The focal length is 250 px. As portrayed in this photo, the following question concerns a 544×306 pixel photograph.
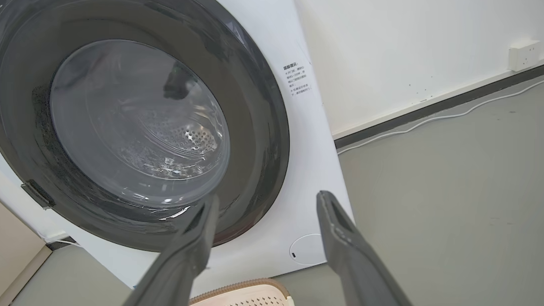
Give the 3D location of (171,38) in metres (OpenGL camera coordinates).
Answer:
(-0.126, 0.144, -0.305)

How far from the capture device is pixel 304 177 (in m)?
0.457

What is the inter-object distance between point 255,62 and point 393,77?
71.1 centimetres

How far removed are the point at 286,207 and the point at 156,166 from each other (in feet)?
0.874

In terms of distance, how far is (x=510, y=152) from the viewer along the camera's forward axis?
0.641 m

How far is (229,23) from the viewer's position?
0.295 m

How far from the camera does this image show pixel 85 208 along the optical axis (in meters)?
0.447

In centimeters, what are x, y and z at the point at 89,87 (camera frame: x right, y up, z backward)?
(-28.5, 10.3, -37.0)

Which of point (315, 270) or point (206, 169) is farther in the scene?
point (315, 270)

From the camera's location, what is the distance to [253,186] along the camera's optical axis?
419 mm

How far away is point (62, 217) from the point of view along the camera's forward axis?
1.561ft

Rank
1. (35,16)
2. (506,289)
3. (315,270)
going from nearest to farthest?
(35,16) < (506,289) < (315,270)

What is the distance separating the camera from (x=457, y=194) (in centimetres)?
61.1

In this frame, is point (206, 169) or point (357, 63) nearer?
point (206, 169)

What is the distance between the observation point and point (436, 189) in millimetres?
643

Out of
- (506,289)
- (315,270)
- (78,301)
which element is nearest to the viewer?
(506,289)

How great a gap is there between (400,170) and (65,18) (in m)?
0.815

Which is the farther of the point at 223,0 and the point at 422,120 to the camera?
the point at 422,120

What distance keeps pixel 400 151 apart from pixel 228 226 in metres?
0.624

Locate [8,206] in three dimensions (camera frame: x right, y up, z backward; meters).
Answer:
(-1.184, -0.238, -1.010)

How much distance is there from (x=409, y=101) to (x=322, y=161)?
2.141 ft

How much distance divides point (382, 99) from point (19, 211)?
1619mm

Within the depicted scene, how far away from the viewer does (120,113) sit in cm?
40.9
